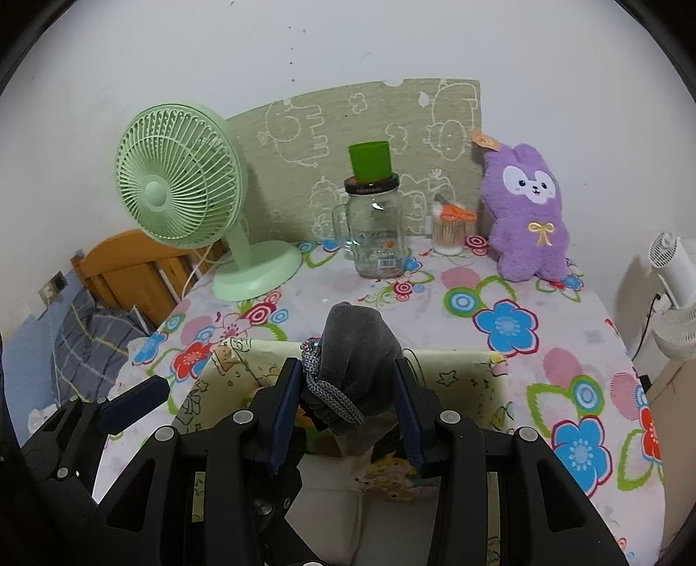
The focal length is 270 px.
If I'm looking through this camera, how far away is the purple plush bunny at pixel 528,213?
=> 28.9 centimetres
Find the distance between the grey soft pouch at pixel 357,343 and point 403,106.
=> 40.1 centimetres
which is nearer, the floral tablecloth at pixel 500,304 or the grey soft pouch at pixel 357,343
=> the grey soft pouch
Give me the range from the camera to the yellow cartoon-print fabric box at pixel 470,370.
=> 14.5 centimetres
Taking point 272,362 as the closer one, how much farther is point 342,120?
=> 19.0 centimetres
Give me the depth of point 272,143.
=> 41.4 centimetres
